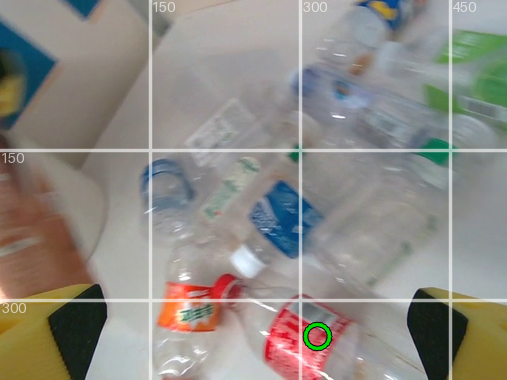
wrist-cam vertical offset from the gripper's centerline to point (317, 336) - Down 0.111m
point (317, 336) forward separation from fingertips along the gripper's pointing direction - 0.074m
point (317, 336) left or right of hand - Right
